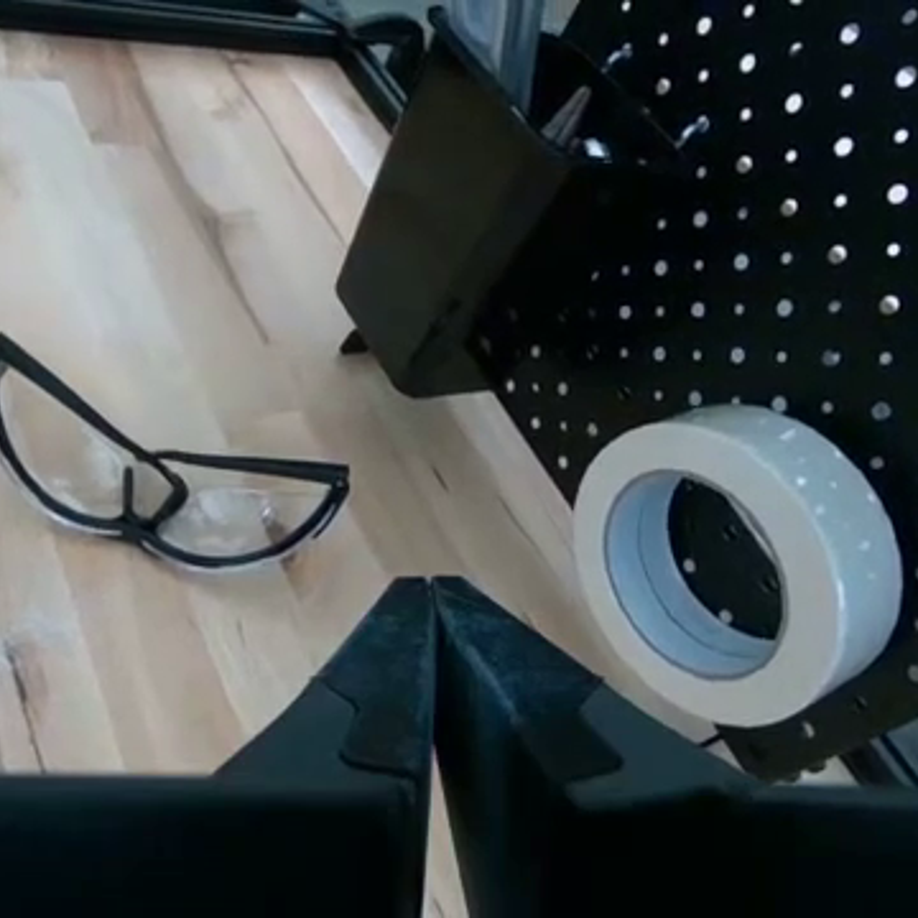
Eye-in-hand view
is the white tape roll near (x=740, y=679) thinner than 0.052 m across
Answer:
No.
